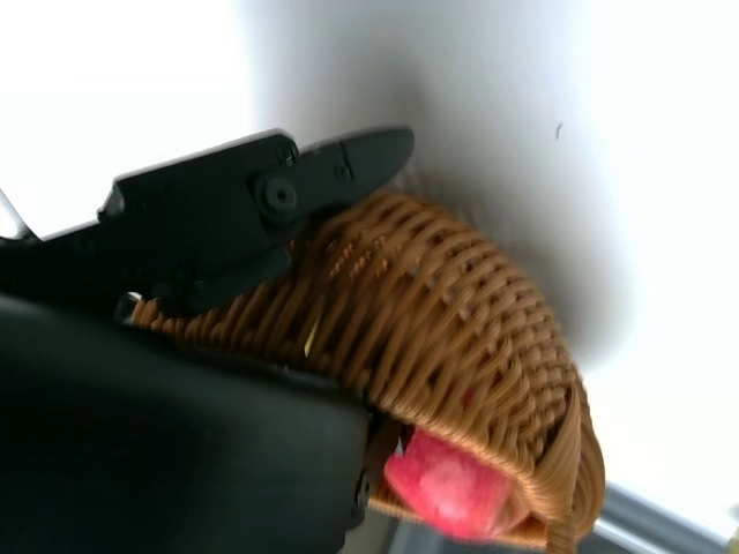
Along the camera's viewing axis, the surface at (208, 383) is 7.0 cm out.
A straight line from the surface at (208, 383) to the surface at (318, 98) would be 12.7 cm long.
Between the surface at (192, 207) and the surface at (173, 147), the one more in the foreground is the surface at (192, 207).
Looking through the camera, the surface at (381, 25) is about 13.8 cm away.
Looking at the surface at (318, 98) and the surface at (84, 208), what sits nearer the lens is the surface at (318, 98).
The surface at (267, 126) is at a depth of 18.7 cm.
